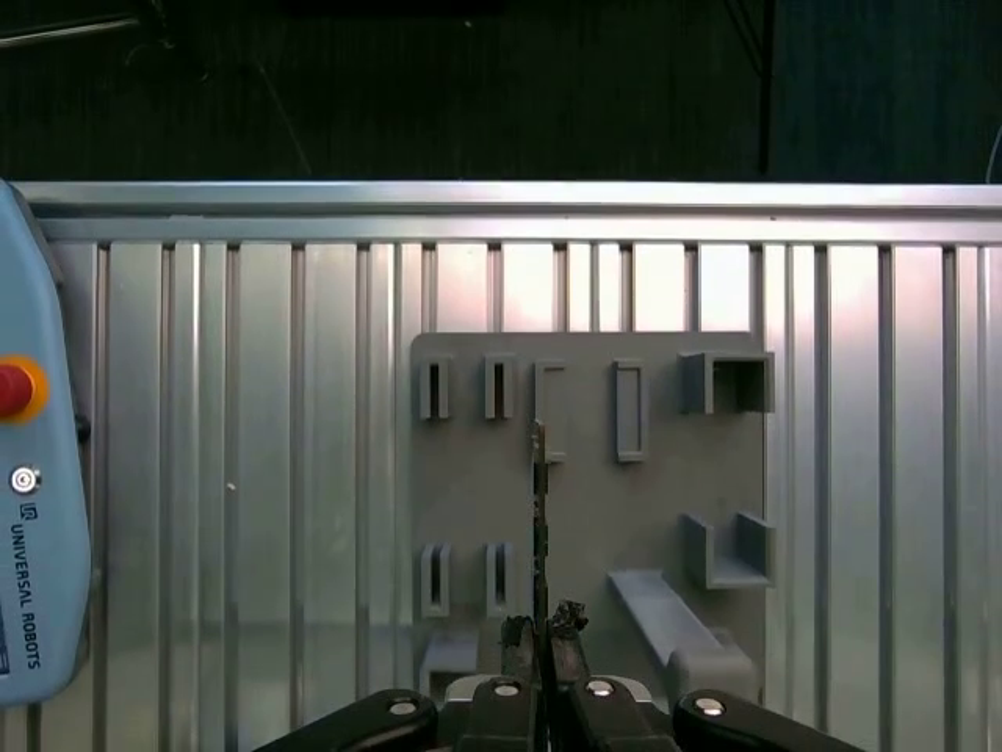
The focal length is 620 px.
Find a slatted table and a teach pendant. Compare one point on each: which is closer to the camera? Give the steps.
Slatted table: pixel (877, 470), depth ~ 37.1 cm
Teach pendant: pixel (32, 500), depth ~ 33.2 cm
Depths: 33.2 < 37.1
Answer: teach pendant
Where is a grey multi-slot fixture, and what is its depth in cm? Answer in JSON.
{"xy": [587, 488], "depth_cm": 36.3}
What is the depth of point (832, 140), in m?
1.190
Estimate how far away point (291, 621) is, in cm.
36.9
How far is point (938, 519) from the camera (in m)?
0.370
